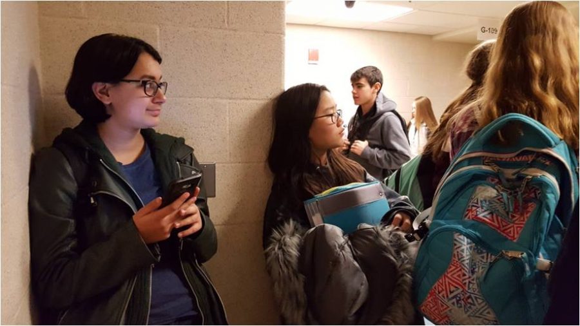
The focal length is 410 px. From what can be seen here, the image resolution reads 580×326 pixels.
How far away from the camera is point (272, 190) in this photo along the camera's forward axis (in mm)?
1479

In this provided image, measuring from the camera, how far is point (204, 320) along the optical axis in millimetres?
1127

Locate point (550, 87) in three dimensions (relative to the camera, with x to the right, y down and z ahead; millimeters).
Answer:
(698, -203, 1102)

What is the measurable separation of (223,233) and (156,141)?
17.0 inches

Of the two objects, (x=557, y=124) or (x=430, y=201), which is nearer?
(x=557, y=124)

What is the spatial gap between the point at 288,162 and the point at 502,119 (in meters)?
0.70

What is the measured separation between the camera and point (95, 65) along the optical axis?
1094 mm

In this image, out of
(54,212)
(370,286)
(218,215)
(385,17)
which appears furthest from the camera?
(385,17)

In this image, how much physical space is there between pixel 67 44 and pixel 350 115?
430 cm

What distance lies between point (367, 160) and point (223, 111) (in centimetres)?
136

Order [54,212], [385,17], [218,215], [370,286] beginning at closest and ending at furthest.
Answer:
1. [54,212]
2. [370,286]
3. [218,215]
4. [385,17]

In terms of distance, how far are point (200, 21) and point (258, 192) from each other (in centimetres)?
62

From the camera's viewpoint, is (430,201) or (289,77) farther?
(289,77)

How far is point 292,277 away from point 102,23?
38.1 inches

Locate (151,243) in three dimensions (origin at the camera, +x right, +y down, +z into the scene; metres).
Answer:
(-0.35, 0.20, 1.03)

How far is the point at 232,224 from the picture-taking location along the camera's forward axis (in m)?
1.48

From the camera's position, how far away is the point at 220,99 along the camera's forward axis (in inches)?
55.7

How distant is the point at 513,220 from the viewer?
101 centimetres

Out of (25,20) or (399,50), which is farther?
(399,50)

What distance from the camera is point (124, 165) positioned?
45.6 inches

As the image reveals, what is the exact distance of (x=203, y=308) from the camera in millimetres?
1134

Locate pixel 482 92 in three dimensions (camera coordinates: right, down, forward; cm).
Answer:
(62, -23, 132)

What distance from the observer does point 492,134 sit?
1.07m
